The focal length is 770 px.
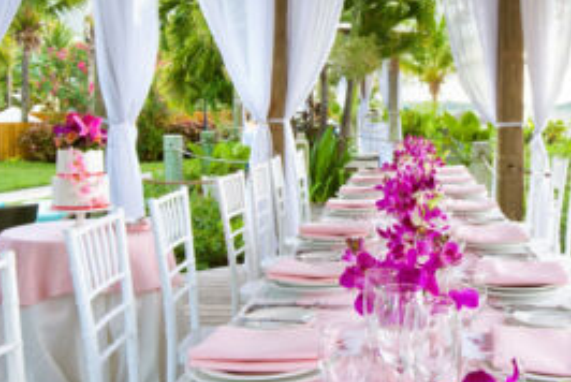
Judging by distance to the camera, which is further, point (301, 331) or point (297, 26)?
point (297, 26)

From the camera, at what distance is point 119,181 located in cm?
460

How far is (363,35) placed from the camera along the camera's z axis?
10.6 m

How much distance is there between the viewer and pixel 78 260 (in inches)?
81.1

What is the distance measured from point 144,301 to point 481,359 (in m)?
2.14

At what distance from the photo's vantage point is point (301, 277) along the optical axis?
7.73 ft

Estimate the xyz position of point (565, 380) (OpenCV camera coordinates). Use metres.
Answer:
(0.53, 0.36, 1.46)

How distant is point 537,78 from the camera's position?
542cm

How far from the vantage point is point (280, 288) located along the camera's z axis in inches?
92.6

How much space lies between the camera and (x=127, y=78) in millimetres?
4753

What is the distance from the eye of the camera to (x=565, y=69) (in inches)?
212

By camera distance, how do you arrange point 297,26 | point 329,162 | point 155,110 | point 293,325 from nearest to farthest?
point 293,325 → point 297,26 → point 329,162 → point 155,110

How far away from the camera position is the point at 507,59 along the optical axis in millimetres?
5626

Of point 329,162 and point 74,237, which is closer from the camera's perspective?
point 74,237

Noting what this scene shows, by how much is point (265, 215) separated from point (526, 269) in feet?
6.16

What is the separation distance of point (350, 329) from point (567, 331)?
641mm

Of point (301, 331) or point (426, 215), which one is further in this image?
point (426, 215)

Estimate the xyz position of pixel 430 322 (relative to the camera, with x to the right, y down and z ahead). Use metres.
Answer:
(0.23, 0.21, 1.22)

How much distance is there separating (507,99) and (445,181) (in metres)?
1.22

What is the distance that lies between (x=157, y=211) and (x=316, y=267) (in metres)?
0.52

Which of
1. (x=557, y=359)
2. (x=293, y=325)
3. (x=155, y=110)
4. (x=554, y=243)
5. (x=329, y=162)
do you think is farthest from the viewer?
(x=155, y=110)

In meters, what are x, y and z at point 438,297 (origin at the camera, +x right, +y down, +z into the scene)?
(0.25, 0.17, 1.27)

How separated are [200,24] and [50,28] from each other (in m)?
14.1
